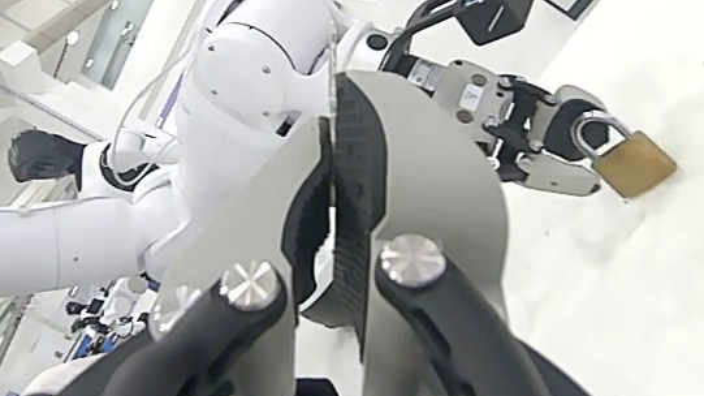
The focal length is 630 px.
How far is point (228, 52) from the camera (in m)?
0.442
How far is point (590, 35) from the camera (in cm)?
59.3
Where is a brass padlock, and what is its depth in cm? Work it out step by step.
Pixel: (635, 166)
Edges: (580, 115), (655, 186)
Apparent size = sqrt((655 - 580)^2 + (186 - 115)^2) = 103 px
True size: about 6.5 cm
Depth = focal length * true size / apparent size = 630 * 6.5 / 103 = 39.8 cm
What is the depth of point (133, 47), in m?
6.054
